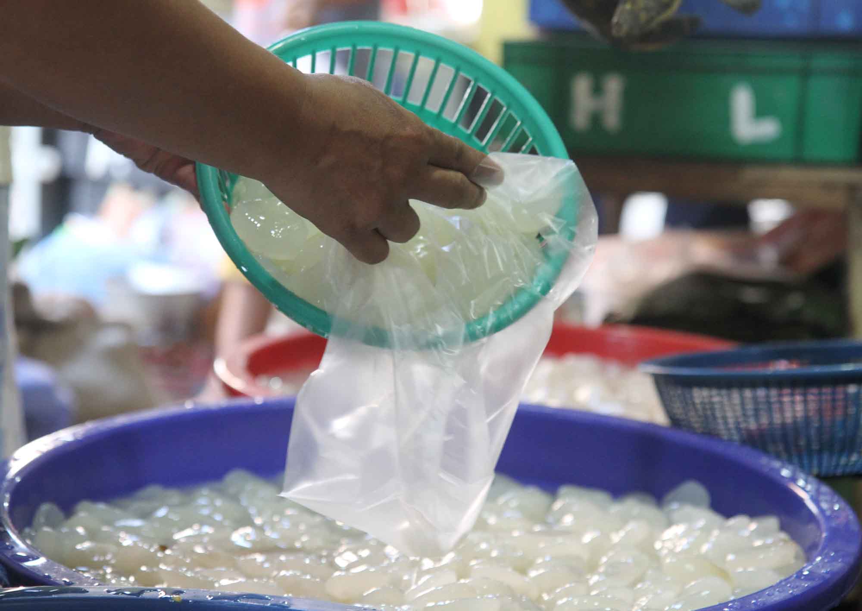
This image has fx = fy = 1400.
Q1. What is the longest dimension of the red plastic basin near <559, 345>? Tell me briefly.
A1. Probably 60.0 centimetres.

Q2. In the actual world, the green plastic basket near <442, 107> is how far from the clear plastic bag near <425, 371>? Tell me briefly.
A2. Roughly 21.0 centimetres in a straight line.

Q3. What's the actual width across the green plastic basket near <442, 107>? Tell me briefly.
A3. Close to 24.7 centimetres.

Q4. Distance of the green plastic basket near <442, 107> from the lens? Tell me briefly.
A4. That's 103.5 centimetres.

